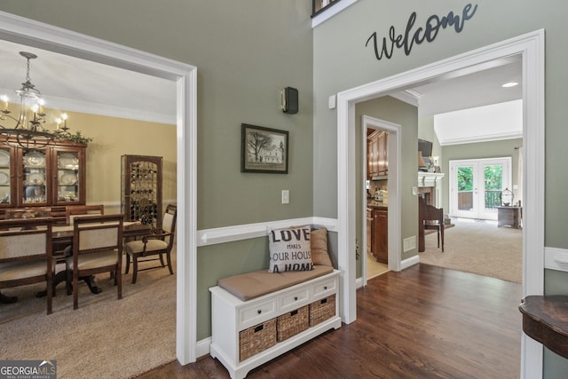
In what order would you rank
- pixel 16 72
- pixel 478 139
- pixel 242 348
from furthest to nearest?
pixel 478 139
pixel 16 72
pixel 242 348

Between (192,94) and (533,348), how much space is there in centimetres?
277

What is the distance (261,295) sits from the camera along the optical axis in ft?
6.38

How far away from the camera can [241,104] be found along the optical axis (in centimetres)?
234

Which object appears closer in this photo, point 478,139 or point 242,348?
point 242,348

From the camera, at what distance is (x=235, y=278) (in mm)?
2201

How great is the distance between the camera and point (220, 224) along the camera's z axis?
2.21 meters

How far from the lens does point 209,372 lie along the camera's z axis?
1917 millimetres

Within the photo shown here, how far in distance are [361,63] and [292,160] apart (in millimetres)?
1108

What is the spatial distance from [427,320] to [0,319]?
4188 mm

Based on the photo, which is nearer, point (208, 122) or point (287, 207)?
point (208, 122)

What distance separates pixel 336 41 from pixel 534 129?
1841 millimetres

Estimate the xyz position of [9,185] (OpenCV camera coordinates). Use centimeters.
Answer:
(-425, -7, 409)

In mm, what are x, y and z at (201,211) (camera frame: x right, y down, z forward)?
(-652, 176, 2100)

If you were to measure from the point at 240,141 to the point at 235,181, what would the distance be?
355 millimetres

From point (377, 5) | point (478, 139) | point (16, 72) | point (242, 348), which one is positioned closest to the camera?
point (242, 348)

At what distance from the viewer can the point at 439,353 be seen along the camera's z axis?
6.87 ft

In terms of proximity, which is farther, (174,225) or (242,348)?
(174,225)

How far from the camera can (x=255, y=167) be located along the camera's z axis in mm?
2424

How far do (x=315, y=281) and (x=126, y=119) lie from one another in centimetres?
501

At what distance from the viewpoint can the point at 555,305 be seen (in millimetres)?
1345

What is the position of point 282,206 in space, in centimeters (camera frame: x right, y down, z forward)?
(-1, 17, 265)

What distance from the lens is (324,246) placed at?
2646mm
